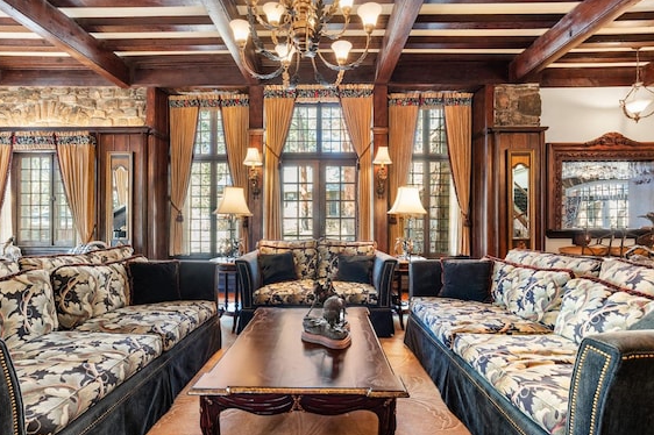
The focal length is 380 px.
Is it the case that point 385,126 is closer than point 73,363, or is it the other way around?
point 73,363

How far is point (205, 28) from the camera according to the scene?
152 inches

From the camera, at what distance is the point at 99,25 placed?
3.83 m

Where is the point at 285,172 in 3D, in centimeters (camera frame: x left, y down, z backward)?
(61, -65, -551)

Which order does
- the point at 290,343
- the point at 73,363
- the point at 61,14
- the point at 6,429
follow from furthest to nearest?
the point at 61,14, the point at 290,343, the point at 73,363, the point at 6,429

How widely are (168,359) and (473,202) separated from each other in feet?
14.6

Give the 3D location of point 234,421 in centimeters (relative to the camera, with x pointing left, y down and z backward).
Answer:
(51, 113, -206)

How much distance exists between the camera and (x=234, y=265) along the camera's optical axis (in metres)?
3.95

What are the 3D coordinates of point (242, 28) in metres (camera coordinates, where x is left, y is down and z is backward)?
(0.59, -1.31, -2.62)

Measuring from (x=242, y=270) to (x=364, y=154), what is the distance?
257cm

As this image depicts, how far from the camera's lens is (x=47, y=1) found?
3363mm

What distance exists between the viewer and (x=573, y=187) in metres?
5.27

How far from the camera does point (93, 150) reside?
5.07 meters

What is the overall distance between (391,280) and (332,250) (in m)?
0.79

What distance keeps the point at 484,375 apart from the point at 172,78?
16.2 feet

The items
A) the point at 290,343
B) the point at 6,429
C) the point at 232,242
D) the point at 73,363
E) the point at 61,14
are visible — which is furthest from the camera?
the point at 232,242

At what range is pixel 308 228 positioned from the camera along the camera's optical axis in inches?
217

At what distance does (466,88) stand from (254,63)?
9.44 feet

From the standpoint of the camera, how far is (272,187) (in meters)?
5.24

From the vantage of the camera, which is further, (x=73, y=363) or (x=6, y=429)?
(x=73, y=363)

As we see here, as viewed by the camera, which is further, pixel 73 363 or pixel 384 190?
pixel 384 190

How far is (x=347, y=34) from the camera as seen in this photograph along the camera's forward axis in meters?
4.19

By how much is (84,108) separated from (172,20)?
2331mm
